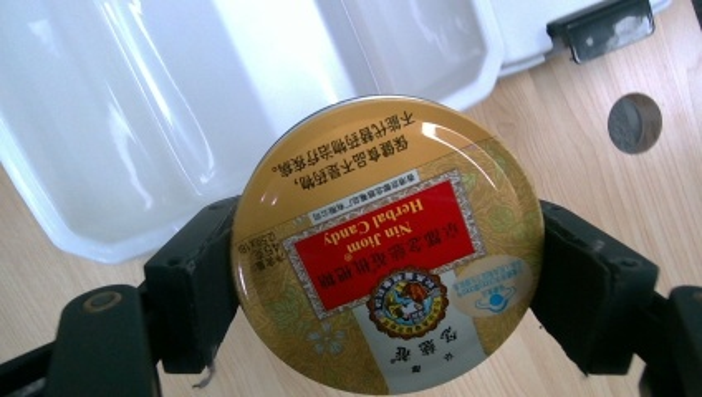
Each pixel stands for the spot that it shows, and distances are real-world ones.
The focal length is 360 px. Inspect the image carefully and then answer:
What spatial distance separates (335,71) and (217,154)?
9.9 cm

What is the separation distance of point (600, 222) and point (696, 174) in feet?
0.309

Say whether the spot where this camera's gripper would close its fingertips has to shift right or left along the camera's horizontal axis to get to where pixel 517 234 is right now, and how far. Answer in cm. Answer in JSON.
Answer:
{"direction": "right", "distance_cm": 2.8}

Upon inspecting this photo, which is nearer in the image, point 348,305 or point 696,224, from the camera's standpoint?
point 348,305

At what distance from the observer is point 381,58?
0.838 feet

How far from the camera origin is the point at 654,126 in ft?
0.951

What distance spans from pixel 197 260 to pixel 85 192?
223 mm

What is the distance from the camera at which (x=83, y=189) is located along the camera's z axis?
0.234 meters

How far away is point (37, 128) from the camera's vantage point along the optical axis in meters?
0.228

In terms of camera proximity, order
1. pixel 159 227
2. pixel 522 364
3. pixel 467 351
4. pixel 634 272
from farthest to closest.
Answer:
pixel 522 364 → pixel 159 227 → pixel 467 351 → pixel 634 272

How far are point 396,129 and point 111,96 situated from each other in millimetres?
236

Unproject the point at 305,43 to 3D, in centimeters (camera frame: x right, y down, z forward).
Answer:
(-3.1, -10.6, 24.8)

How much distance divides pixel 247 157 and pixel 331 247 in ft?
0.614

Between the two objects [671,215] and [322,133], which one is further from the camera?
[671,215]

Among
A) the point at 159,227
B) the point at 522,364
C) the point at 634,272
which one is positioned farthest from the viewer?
the point at 522,364

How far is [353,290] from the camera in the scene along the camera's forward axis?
7.8cm

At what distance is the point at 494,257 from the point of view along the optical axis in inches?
3.12

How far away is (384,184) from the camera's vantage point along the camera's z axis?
7.5cm

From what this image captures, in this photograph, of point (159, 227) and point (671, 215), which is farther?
point (671, 215)

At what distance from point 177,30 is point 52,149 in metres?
0.112

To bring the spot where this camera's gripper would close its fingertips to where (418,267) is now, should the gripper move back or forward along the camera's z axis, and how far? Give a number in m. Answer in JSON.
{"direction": "back", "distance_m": 0.034}

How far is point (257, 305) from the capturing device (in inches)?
3.09

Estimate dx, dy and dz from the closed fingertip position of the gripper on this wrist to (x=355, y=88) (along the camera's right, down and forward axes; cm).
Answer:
(-0.5, -8.4, 14.1)

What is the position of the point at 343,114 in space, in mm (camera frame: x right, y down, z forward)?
(-1, -17, 72)

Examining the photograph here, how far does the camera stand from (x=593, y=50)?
0.245 metres

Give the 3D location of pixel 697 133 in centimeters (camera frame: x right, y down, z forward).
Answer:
(28.5, -5.3, 29.4)

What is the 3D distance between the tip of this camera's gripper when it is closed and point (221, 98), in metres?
0.178
